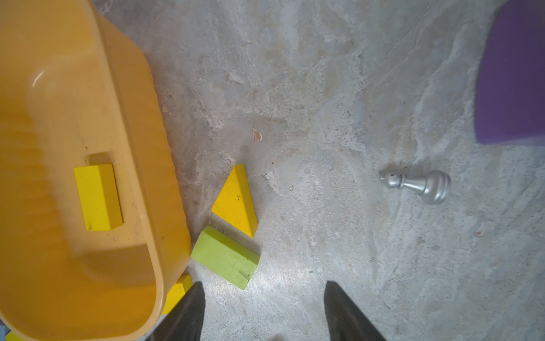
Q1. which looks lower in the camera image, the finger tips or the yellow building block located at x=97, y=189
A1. The finger tips

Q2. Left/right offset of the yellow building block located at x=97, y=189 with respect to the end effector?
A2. Left by 6.4 inches

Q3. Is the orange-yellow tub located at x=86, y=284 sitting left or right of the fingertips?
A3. Left

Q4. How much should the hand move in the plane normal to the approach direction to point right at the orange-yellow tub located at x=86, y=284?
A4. Left by 7.6 inches / down by 3.8 inches

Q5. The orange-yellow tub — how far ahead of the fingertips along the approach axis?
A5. Around 2.9 inches

